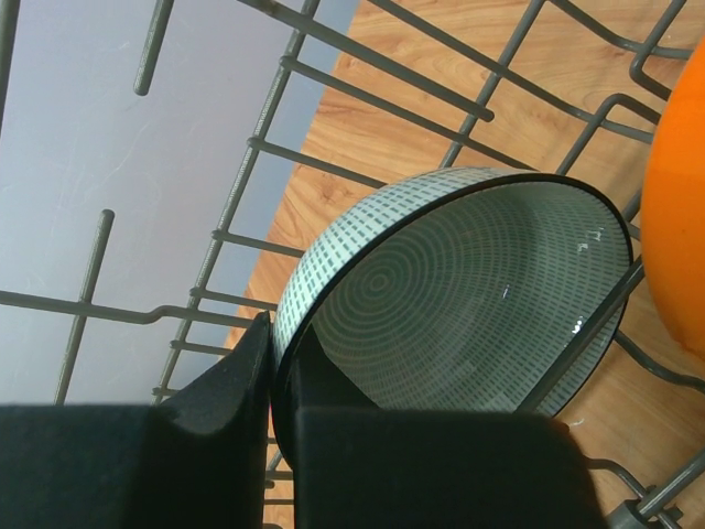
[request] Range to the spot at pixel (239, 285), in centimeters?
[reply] 64.9
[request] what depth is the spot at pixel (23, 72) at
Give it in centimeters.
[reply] 46.4
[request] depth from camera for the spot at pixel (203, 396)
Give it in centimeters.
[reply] 8.1
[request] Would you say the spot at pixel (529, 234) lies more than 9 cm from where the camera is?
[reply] Yes
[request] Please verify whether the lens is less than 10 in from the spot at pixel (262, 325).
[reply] Yes
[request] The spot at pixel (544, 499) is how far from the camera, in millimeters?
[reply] 32
